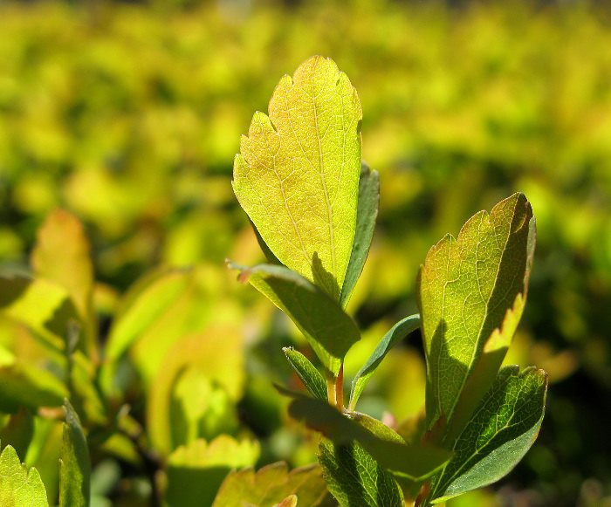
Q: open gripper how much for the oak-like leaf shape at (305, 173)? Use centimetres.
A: 1.6
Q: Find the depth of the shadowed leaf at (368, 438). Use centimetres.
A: 12.7
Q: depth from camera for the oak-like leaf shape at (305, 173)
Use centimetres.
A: 14.4
